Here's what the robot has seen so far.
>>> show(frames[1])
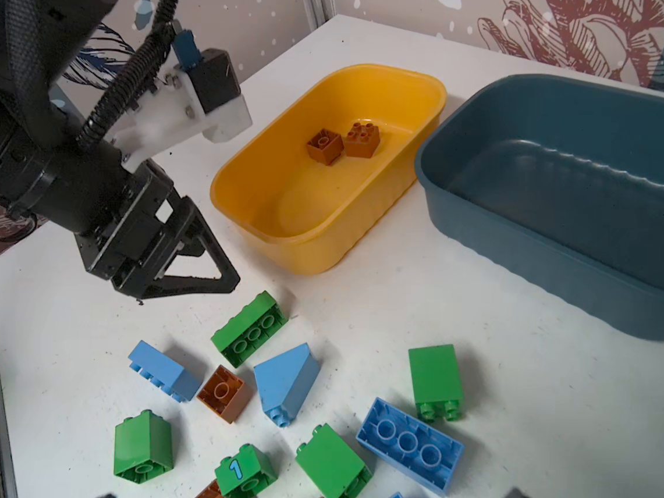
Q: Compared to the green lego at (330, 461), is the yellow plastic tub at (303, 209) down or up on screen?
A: Up
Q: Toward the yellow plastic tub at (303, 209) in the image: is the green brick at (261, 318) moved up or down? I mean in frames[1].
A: Up
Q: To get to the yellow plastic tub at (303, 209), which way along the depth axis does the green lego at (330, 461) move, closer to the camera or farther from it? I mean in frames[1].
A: Farther
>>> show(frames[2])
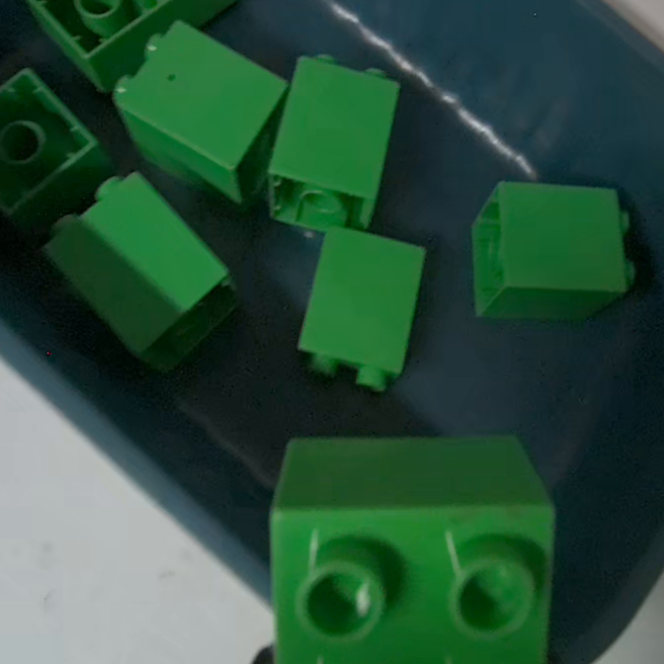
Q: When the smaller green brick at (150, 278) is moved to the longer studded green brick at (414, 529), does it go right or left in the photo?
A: Right
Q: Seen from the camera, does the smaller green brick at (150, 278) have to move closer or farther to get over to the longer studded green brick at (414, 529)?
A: Closer
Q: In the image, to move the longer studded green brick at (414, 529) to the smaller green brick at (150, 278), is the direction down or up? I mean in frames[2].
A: Up
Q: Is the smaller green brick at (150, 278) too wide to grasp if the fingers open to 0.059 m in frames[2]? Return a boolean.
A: False
